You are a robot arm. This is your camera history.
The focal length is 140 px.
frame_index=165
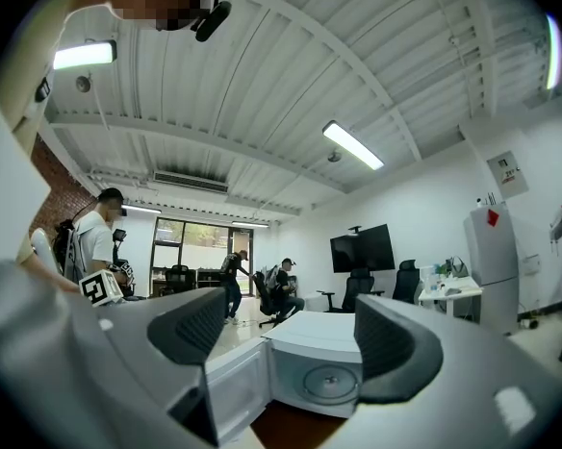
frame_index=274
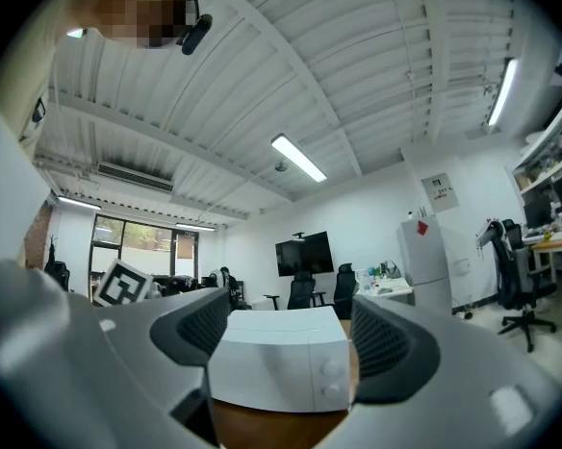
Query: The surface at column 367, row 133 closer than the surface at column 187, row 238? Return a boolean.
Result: True
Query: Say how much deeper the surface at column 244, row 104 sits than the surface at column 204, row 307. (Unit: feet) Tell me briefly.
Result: 4.6 feet farther.
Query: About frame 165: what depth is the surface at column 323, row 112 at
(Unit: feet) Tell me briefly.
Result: It's roughly 5.2 feet from the lens.
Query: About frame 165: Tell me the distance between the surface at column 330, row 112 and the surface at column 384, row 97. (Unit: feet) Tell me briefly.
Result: About 2.4 feet, straight-line.
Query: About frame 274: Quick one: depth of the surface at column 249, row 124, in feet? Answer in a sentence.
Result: The camera is 5.7 feet from the surface at column 249, row 124.
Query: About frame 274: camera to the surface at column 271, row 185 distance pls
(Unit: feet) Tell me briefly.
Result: Its depth is about 10.1 feet.
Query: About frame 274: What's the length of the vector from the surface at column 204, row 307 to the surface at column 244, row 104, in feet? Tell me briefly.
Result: Estimated: 7.0 feet.
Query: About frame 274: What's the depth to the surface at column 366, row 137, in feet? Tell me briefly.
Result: Roughly 6.5 feet.
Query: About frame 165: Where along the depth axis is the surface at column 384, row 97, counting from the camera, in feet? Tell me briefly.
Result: The depth is 3.8 feet.
